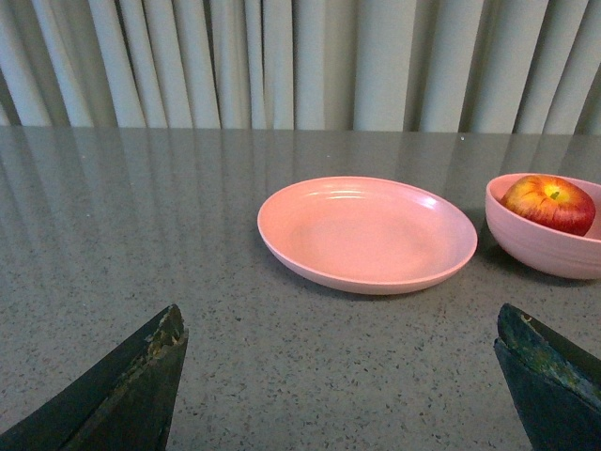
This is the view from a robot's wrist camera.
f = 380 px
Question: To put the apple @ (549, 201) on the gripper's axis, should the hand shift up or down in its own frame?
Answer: In the gripper frame, pointing straight at the apple @ (549, 201) requires the gripper to move down.

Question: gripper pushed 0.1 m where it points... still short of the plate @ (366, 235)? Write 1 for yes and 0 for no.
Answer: 1

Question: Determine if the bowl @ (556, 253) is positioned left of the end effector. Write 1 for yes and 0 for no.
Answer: 0

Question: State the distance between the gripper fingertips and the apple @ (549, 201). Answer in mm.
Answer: About 287 mm straight-line.

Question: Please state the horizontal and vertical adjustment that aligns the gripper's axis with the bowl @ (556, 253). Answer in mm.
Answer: In the tool frame, pointing the fingers straight at the bowl @ (556, 253) calls for a shift of 184 mm to the right and 85 mm down.

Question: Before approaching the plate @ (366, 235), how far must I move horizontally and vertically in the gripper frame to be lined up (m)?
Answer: It's 0.056 m to the right and 0.115 m down in the gripper's frame.

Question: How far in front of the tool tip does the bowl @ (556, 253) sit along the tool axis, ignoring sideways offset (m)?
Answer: 0.155 m in the pointing direction.

